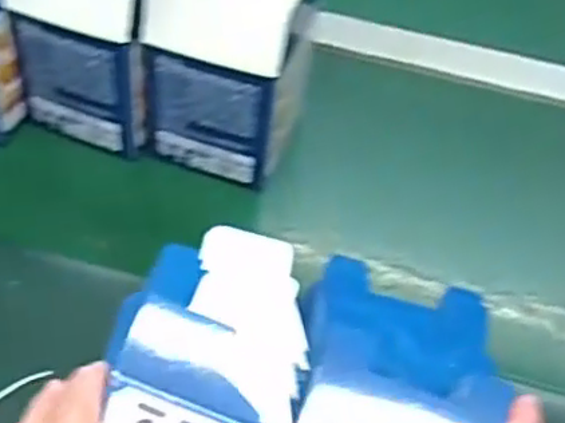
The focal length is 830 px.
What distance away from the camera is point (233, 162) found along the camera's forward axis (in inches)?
20.49

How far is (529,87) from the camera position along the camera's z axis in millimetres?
630

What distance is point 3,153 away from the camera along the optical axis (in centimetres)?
53.2

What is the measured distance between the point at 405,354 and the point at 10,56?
298 millimetres

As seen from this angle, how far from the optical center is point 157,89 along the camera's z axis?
0.503m

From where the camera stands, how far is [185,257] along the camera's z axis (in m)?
0.406

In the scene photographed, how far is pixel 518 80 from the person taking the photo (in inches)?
24.76

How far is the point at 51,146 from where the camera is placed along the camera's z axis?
54.2 centimetres

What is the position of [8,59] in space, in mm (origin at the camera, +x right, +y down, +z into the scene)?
(-167, -92, 507)

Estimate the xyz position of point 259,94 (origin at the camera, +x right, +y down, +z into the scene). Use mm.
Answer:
(-14, -65, 480)

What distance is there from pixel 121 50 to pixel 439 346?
0.245 m

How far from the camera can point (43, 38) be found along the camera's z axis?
0.488 meters

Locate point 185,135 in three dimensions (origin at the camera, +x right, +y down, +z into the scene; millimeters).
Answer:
(-61, -46, 520)

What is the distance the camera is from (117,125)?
20.60 inches
